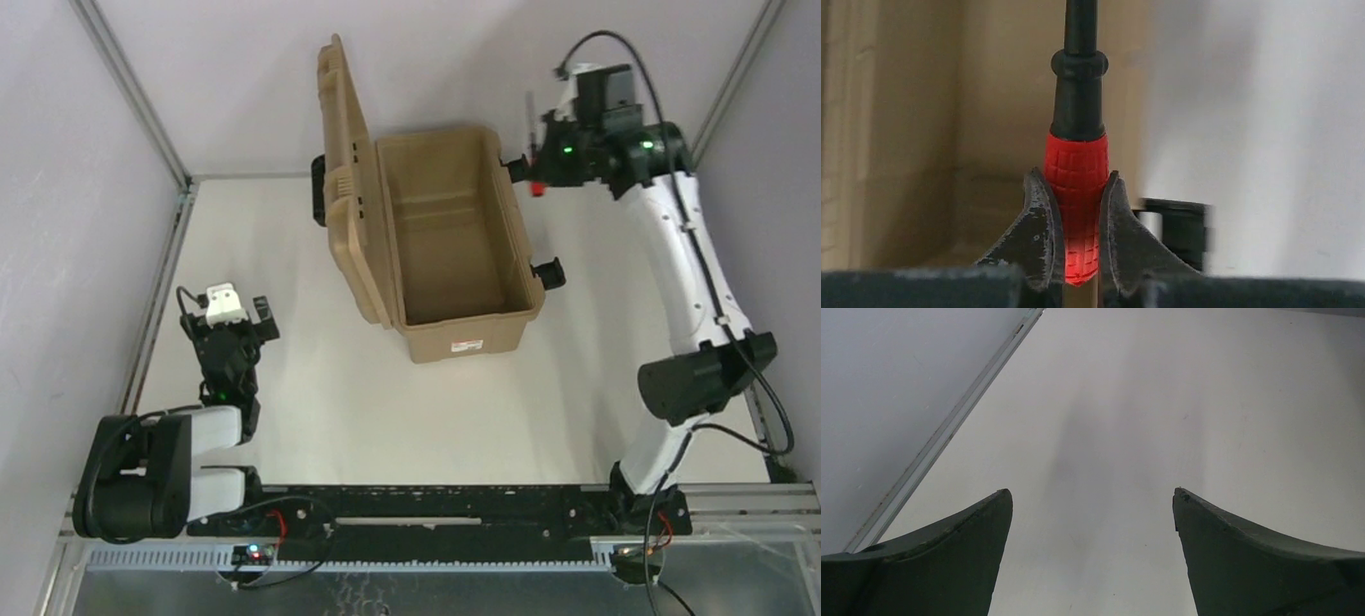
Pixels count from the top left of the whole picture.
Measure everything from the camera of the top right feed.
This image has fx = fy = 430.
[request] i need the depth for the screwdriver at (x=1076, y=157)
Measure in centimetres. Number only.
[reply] 11.8
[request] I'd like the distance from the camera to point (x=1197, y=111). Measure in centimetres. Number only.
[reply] 45.0
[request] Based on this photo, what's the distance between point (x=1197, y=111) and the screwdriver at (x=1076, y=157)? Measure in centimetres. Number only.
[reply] 35.4
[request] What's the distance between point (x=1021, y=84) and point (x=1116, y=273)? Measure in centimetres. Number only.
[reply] 42.3
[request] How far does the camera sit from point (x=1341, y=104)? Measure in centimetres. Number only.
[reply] 42.3
